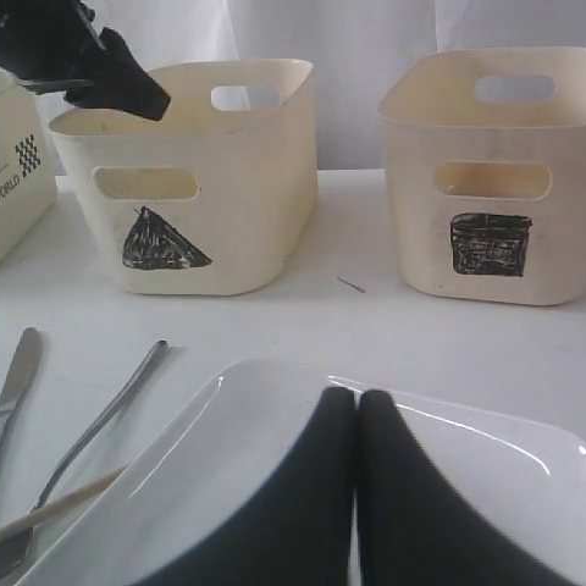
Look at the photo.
(1) Is the large white plate located at column 530, row 475 rightward of where the gripper currently is? Return a boolean.
Solution: true
(2) What's the sideways correction so the jaws line up with the knife located at column 25, row 363?
Solution: Something like 8.9 inches left.
(3) How far is the large white plate located at column 530, row 475 beyond where the jaws currently end, along the gripper axis?
Solution: 5.9 inches along the approach axis.
(4) Along the gripper's pointing direction, how far is the fingertip plane from the knife located at column 25, row 363?
Solution: It's 10.8 inches.
